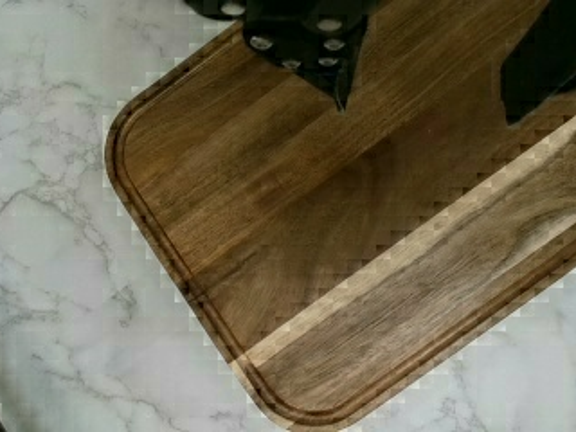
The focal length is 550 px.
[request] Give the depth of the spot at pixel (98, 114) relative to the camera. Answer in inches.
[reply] 19.1
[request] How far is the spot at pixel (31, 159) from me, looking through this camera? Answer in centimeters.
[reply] 49.0
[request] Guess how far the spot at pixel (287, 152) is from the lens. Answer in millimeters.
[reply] 446
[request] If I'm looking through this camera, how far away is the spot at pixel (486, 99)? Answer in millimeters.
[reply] 427
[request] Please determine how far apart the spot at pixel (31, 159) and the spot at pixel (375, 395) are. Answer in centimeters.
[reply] 34.7
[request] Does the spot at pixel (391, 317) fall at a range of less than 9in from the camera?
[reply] no
